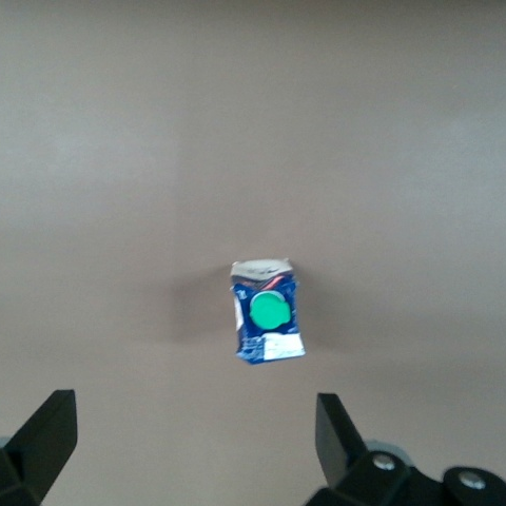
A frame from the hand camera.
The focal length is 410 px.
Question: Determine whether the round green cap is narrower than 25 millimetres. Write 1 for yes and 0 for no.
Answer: 0

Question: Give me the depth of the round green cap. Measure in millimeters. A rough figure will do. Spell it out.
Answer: Three hundred seventy-eight millimetres.

